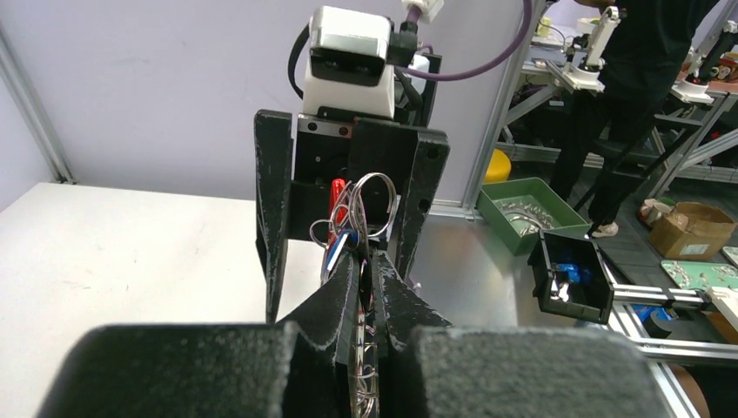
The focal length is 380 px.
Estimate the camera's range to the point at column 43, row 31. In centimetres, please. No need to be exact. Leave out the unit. 72
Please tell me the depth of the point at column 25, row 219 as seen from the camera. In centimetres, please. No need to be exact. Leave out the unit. 78
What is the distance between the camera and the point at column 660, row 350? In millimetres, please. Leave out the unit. 663
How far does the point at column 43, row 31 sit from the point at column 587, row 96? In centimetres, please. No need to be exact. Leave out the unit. 192
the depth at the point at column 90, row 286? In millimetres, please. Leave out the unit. 667
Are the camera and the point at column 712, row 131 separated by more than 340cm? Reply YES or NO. NO
